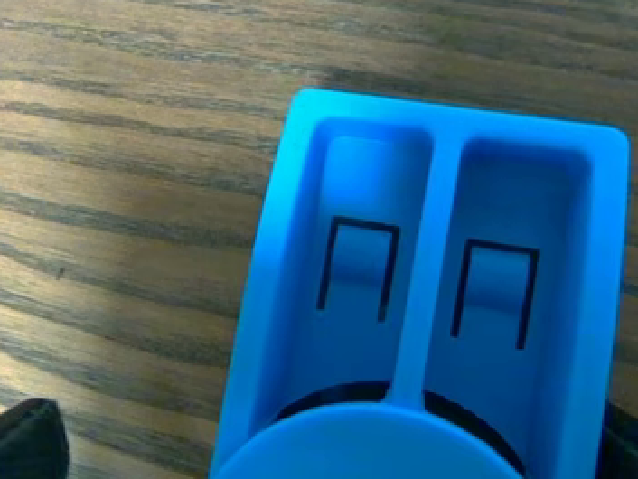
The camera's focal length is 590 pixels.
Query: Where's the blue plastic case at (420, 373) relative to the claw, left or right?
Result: Right
